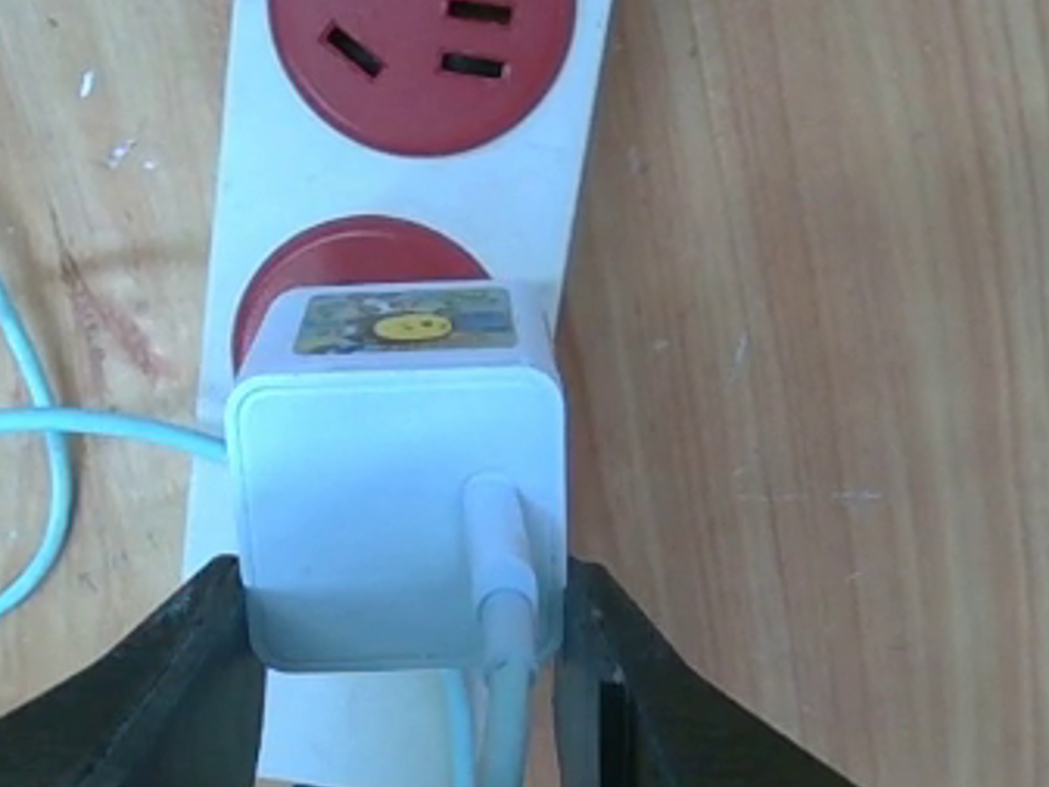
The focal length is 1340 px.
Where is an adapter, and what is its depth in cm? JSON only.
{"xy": [396, 409], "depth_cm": 12.3}
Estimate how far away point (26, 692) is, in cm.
22.7
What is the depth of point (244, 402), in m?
0.124
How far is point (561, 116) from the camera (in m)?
0.164
